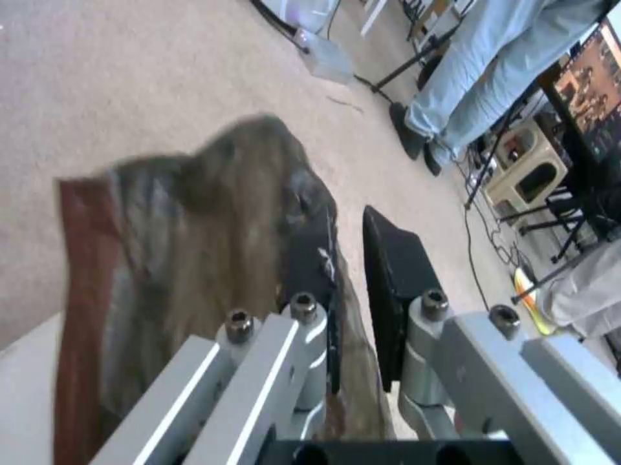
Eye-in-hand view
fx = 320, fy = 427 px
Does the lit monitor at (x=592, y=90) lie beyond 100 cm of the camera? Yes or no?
Yes
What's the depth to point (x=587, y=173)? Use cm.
196.5 cm
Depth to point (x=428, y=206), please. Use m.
1.280 m
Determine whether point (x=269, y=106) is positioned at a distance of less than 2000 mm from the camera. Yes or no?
Yes
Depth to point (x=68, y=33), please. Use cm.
52.9 cm
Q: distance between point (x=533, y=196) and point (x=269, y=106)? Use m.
1.974 m
